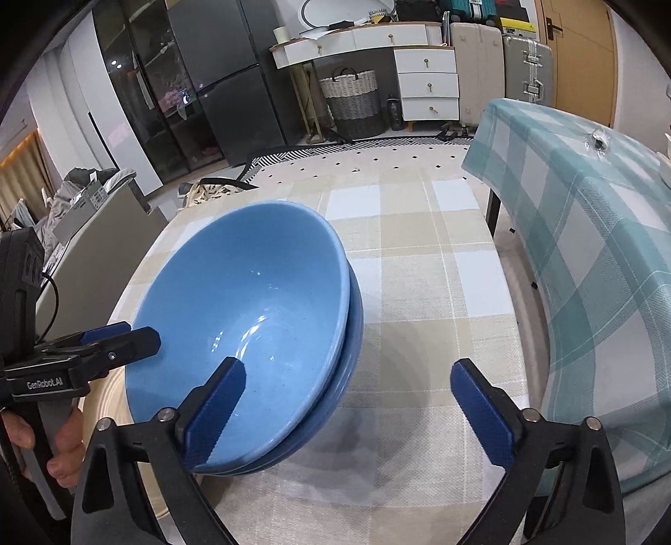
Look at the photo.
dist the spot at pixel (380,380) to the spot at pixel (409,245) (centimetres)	14.6
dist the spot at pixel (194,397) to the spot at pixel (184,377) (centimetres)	10.7
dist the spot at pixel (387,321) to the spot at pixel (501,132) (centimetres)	44.2
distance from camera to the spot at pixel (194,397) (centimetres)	7.3
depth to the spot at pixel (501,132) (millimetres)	359
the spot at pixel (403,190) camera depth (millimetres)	331
